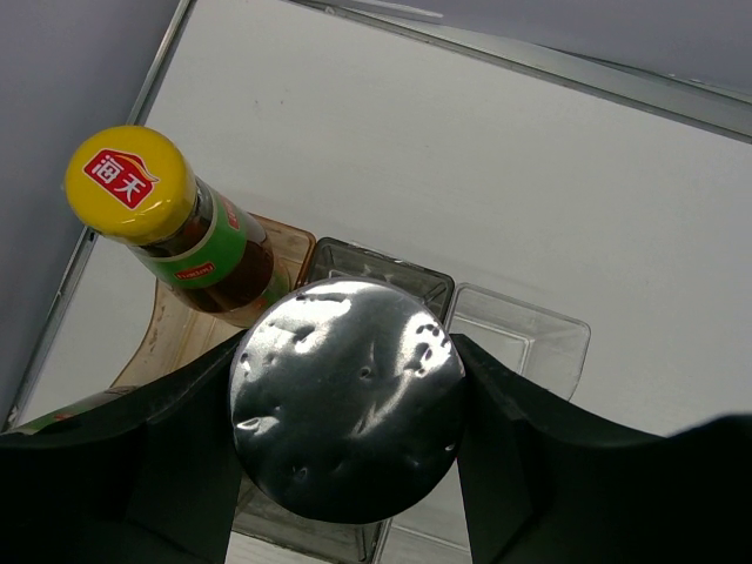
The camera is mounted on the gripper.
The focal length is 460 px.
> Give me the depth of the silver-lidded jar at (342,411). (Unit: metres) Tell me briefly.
In camera coordinates, the silver-lidded jar at (342,411) has a depth of 0.104 metres.
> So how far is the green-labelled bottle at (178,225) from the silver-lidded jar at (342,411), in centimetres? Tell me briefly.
Straight-line distance, the green-labelled bottle at (178,225) to the silver-lidded jar at (342,411): 7.5 centimetres.
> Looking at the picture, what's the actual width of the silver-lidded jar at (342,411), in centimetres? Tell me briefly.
The breadth of the silver-lidded jar at (342,411) is about 5.4 centimetres.
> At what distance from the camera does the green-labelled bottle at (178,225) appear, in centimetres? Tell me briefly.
The estimated depth of the green-labelled bottle at (178,225) from the camera is 13.4 centimetres.
